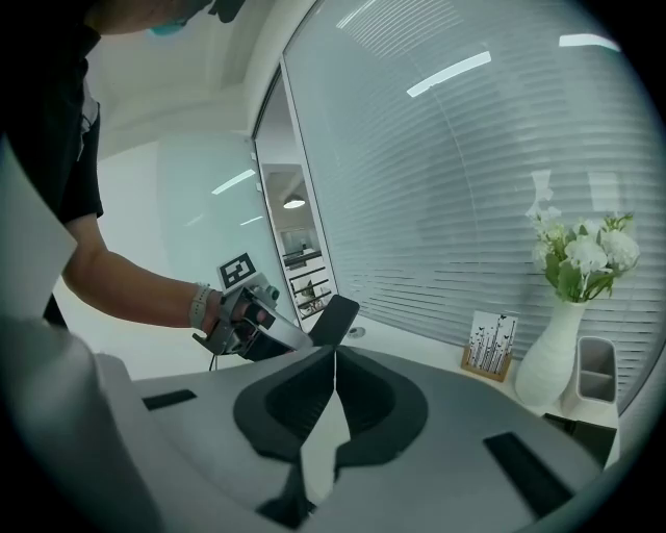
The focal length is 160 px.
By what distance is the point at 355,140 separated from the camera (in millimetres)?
408

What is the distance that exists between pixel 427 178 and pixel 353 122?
301 millimetres

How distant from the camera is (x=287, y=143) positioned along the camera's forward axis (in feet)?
4.72

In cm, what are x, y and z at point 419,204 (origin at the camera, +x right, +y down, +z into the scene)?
(20.7, -14.7, 33.8)

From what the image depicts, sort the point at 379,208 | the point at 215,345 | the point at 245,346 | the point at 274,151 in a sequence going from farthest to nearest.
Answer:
1. the point at 274,151
2. the point at 379,208
3. the point at 245,346
4. the point at 215,345

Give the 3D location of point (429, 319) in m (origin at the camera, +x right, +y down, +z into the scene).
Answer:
(0.271, 0.153, 0.395)

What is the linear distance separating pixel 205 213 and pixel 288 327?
57.86 inches

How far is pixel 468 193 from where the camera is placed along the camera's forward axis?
0.802ft

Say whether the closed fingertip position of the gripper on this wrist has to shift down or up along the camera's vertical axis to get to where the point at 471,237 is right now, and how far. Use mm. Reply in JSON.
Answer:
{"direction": "up", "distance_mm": 111}

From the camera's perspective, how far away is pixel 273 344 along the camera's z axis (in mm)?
219

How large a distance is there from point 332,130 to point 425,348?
29.43 inches

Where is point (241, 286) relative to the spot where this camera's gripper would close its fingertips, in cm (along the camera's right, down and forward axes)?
(-12.4, -2.2, 9.8)

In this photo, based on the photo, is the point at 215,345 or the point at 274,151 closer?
the point at 215,345

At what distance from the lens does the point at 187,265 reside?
3.390 feet

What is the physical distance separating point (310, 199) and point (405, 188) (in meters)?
0.43

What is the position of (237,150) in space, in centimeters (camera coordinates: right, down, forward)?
(-92.8, -110.9, 117.5)

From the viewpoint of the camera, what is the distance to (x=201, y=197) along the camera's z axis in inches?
41.69

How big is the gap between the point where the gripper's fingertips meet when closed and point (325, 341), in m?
0.11

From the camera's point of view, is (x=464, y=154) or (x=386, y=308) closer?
(x=464, y=154)

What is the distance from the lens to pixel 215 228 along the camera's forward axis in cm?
114.6

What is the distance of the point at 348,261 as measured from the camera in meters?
0.61

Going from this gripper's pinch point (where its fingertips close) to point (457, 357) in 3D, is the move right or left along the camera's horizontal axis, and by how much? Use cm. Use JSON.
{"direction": "right", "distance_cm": 30.0}

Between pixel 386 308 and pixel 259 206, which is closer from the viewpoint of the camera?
pixel 386 308

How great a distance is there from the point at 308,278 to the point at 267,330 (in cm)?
202.2

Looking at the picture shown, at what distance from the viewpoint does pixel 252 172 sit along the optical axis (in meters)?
1.27

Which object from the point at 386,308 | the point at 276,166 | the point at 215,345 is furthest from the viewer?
the point at 276,166

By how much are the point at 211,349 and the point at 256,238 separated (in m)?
1.33
